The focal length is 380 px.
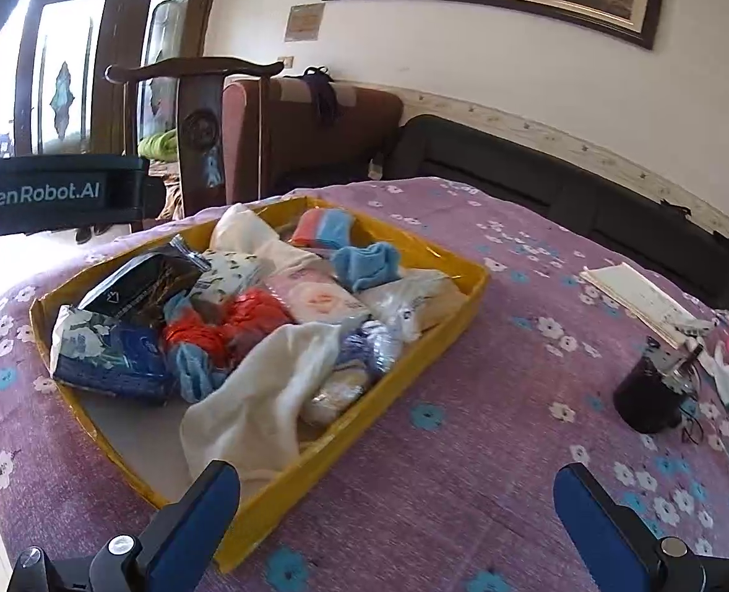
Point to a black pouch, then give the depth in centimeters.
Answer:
[142, 285], 22.7 centimeters

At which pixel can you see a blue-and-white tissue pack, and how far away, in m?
(105, 352), 0.168 m

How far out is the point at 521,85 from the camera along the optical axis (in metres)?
1.538

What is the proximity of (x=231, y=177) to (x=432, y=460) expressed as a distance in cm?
142.6

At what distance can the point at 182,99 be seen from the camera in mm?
748

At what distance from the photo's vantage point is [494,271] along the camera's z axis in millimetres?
433

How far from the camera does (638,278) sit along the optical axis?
54.7 cm

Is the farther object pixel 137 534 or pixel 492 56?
pixel 492 56

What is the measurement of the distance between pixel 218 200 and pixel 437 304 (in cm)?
79.3

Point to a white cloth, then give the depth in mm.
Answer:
[266,391], 191 mm

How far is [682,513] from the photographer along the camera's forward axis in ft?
0.557

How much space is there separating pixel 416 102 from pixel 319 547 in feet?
6.967

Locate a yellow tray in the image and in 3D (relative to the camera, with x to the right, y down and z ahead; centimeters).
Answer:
[452,322], at (6.2, 1.8, 26.5)

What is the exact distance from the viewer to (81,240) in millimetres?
1979

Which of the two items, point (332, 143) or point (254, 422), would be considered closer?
point (254, 422)

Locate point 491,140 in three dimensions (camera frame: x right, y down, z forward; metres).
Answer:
(0.557, -0.731, 1.579)

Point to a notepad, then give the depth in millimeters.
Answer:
(640, 294), 496 millimeters

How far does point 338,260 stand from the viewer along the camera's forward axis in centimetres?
31.1

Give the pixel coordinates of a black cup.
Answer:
[650,391]

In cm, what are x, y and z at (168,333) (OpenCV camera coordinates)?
(-12.3, 2.0, 21.5)

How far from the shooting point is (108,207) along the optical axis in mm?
103

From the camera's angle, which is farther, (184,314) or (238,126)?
(238,126)

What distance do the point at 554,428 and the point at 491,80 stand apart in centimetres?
188.8
